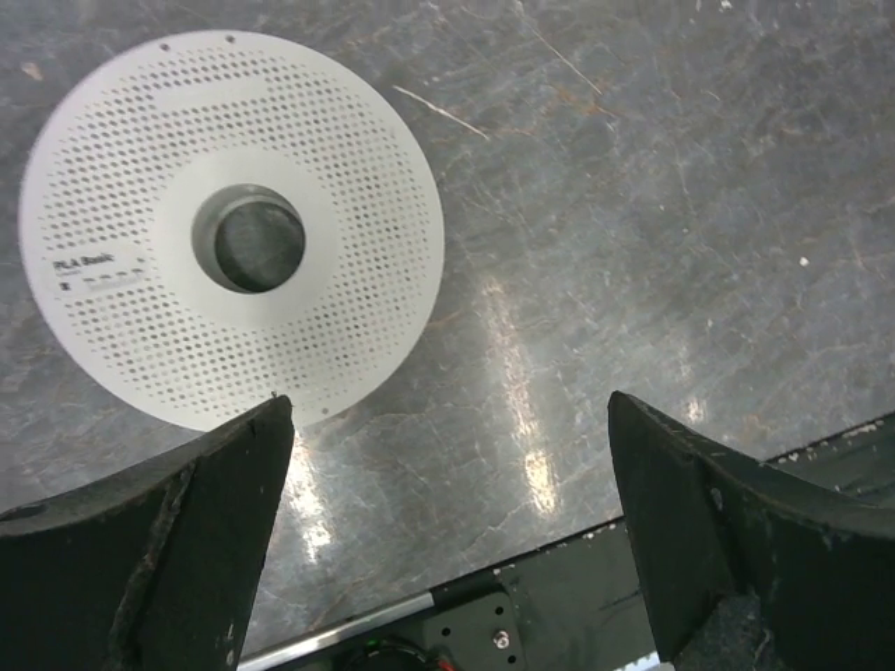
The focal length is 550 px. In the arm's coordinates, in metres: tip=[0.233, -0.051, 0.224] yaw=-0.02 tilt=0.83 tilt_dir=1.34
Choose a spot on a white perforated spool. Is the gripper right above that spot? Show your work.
White perforated spool: pixel (190, 115)
Spot straight below the gripper: (389, 357)
Offset right in the picture ≈ -0.094 m
Offset up in the picture ≈ 0.120 m
Picture right, in the arm's axes = (cos(yaw), sin(yaw)) = (cos(-0.02), sin(-0.02)) = (1.000, -0.020)
Picture up, in the arm's axes = (-sin(yaw), cos(yaw)) = (0.020, 1.000)
Move = offset right × picture right + offset up × picture up = -0.094 × (1.000, -0.020) + 0.120 × (0.020, 1.000) = (-0.092, 0.122) m
Goal = tip + move = (0.233, -0.051) + (-0.092, 0.122) = (0.141, 0.071) m
Distance to move = √((-0.092)² + 0.122²) = 0.153 m
Lined up (within 0.02 m)? 0.153 ≥ 0.02, so no
